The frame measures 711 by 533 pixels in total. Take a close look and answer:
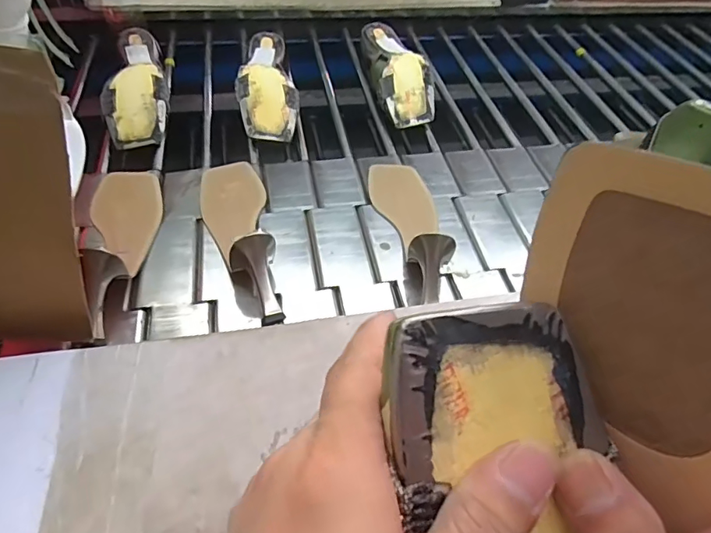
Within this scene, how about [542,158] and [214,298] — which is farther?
[542,158]

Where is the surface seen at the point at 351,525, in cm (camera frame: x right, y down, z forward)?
(-0.1, 6.9, 13.4)

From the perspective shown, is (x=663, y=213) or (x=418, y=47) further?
(x=418, y=47)

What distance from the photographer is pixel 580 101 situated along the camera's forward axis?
34.18 inches

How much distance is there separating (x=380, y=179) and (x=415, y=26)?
0.51m

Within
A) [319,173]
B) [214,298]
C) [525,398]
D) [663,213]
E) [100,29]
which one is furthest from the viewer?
[100,29]

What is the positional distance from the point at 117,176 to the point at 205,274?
0.19 meters

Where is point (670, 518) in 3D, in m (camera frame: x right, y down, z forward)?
(0.112, 0.089, 0.178)

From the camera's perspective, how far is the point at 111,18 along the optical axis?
0.85 meters

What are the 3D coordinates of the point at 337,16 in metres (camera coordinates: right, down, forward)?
(-0.037, -0.501, 1.004)

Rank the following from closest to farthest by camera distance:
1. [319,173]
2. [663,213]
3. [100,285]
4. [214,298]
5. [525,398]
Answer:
[663,213], [525,398], [100,285], [214,298], [319,173]

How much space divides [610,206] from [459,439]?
0.278 ft

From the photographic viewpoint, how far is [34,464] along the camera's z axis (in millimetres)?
345

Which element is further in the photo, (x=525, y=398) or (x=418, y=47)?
(x=418, y=47)

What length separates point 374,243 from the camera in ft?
1.92

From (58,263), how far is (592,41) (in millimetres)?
1052

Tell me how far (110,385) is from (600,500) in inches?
13.82

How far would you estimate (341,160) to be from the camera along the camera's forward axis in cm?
68.6

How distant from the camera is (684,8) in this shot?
111.0cm

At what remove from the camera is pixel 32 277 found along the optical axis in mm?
380

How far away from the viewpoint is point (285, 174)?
2.163 ft

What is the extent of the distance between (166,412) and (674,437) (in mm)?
327

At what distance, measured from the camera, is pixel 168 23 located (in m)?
0.90
